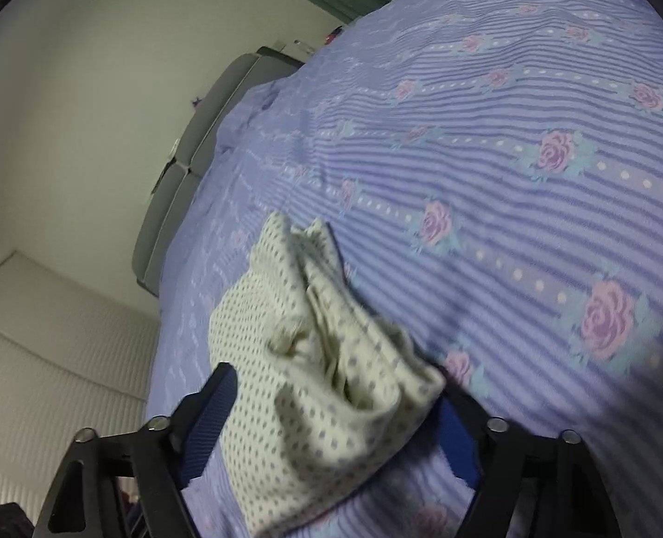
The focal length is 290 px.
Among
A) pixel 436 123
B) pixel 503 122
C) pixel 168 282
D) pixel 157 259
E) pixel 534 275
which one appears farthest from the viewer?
pixel 157 259

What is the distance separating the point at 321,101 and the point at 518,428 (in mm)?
359

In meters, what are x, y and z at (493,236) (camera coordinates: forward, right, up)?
(0.098, 0.063, 0.013)

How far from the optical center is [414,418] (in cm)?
8.7

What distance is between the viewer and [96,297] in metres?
1.883

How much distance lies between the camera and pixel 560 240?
0.241 ft

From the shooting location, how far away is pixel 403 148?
15.6cm

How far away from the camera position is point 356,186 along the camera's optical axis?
0.604 ft

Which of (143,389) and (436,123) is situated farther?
(143,389)

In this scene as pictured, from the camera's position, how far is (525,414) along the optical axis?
0.219 ft

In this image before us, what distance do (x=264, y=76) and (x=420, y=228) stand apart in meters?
1.763

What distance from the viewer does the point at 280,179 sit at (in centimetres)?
30.3

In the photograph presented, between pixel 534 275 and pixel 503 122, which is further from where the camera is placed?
pixel 503 122

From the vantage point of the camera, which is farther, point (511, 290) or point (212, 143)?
point (212, 143)

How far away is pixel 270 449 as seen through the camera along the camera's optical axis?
0.352 feet

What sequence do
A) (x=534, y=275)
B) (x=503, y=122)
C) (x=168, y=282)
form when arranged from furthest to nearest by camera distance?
(x=168, y=282)
(x=503, y=122)
(x=534, y=275)

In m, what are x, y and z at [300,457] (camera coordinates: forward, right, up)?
(0.096, -0.012, -0.075)

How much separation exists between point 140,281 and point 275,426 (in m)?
2.239

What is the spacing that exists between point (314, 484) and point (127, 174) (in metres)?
2.311

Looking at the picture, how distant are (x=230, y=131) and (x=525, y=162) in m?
1.334

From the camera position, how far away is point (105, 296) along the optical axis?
195.7 centimetres

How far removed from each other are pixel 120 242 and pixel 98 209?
342mm

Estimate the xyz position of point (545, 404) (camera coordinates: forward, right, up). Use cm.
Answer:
(6.3, 6.7, -4.1)
